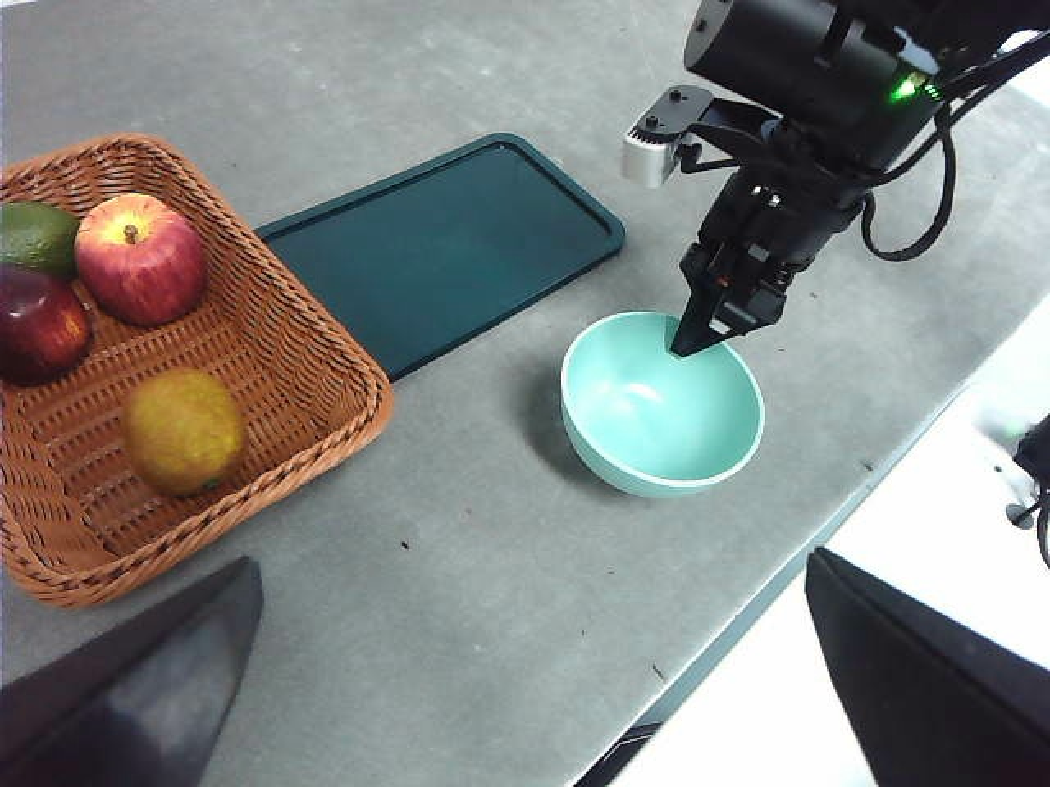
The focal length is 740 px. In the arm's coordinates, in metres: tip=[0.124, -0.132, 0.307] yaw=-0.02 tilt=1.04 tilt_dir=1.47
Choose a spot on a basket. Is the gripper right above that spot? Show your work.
Basket: pixel (312, 384)
Spot straight below the gripper: below the picture
Offset right in the picture: about -0.106 m
Offset up in the picture: about 0.231 m
Picture right, in the arm's axes = (cos(yaw), sin(yaw)) = (cos(-0.02), sin(-0.02)) = (1.000, -0.020)
Picture up, in the arm's axes = (-sin(yaw), cos(yaw)) = (0.020, 1.000)
Move = offset right * picture right + offset up * picture up = -0.106 * (1.000, -0.020) + 0.231 * (0.020, 1.000) = (-0.101, 0.233) m
Goal = tip + move = (0.124, -0.132) + (-0.101, 0.233) = (0.023, 0.101) m
Length of the move = sqrt((-0.101)^2 + 0.233^2) = 0.254 m
Lined up (within 0.02 m)? 0.254 >= 0.02, so no
